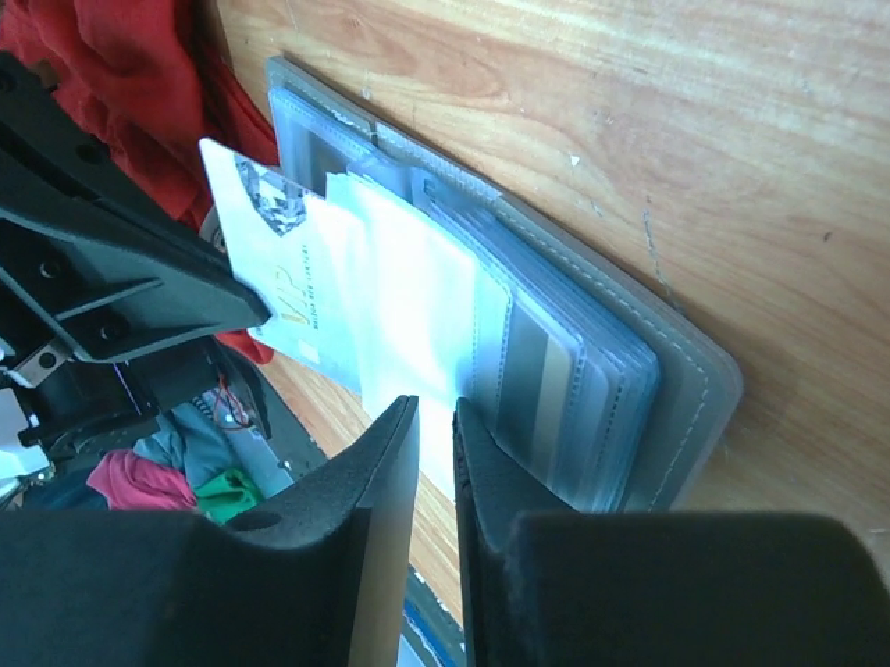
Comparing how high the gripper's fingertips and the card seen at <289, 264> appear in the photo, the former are lower.
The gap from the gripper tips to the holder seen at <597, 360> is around 6 centimeters.
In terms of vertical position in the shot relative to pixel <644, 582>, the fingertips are further up.
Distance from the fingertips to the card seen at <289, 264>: 7 centimeters.
